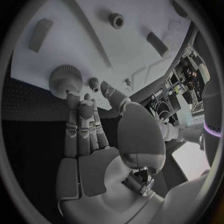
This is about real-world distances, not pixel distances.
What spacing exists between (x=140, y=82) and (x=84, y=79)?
201 mm

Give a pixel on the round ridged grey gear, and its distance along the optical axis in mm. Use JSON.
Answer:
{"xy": [65, 80], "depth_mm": 74}

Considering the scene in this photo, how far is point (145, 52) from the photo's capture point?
0.346 feet

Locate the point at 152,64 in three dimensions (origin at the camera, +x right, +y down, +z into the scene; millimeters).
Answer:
(133, -120, 150)

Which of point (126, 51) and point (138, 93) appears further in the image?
point (138, 93)

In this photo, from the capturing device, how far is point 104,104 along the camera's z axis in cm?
27.6

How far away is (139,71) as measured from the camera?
159 millimetres

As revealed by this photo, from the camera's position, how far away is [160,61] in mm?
150

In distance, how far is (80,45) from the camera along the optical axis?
6.1 cm

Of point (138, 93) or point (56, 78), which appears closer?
point (56, 78)

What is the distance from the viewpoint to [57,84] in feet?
0.24

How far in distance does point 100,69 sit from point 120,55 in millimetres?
44

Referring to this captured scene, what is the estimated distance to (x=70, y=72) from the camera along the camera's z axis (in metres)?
0.07

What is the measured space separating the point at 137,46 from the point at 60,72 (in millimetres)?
131

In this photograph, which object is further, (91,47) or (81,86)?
(81,86)

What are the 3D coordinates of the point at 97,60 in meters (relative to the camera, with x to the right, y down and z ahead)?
(-0.022, -0.070, 0.092)

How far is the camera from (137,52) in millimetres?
98

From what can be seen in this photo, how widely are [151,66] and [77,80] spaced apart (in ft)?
0.68
